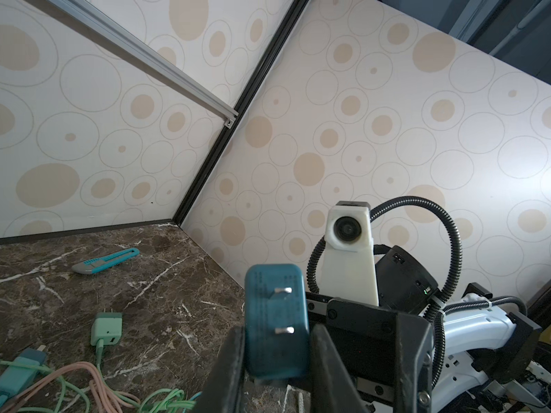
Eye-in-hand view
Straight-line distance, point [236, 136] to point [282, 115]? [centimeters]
Roughly 18.6 cm in a straight line.
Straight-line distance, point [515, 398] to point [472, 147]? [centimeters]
Roughly 62.3 cm in a straight line.
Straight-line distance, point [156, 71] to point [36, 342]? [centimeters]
Roughly 51.6 cm in a straight line.
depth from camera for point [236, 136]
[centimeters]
The camera is 84.6 cm from point [236, 136].
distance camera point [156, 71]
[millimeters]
I'd estimate 521 mm.
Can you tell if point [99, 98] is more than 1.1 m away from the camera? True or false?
false
